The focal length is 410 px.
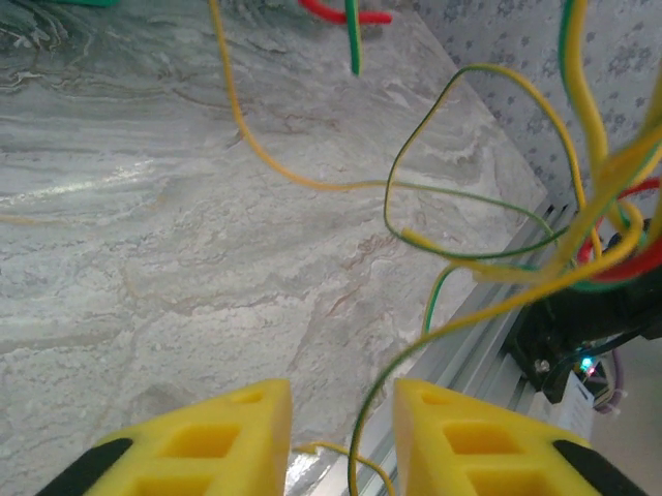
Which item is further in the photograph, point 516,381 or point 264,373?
point 516,381

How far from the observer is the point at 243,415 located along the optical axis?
0.07 meters

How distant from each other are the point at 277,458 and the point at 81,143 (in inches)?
7.99

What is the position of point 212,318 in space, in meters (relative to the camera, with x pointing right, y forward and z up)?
(-0.064, 0.209, -0.036)

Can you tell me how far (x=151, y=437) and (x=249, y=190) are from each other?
21.0cm

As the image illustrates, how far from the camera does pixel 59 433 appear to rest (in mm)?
152

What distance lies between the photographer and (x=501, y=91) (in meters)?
0.66

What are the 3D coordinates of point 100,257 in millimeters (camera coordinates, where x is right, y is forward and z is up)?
(-111, 190, -4)

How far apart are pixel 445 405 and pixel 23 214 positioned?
0.641ft

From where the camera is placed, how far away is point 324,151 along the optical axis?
32.7 cm

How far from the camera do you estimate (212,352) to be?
20.1 cm

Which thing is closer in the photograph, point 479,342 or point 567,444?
point 567,444

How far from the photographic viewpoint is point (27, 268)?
0.17m

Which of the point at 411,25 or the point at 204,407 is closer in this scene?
the point at 204,407

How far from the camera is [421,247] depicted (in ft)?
1.12

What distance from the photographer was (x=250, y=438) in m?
0.07

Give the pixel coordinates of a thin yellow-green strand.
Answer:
(355, 445)

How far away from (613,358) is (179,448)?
540 mm
